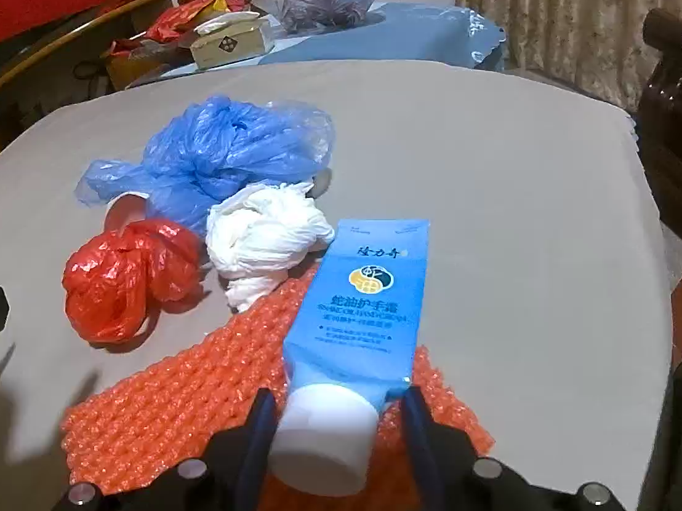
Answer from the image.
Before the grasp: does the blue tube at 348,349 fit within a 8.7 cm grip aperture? yes
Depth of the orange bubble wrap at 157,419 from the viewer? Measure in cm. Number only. 13.0
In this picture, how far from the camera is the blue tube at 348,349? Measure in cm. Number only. 12.6
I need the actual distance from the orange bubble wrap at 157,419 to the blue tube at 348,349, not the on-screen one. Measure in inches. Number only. 3.1
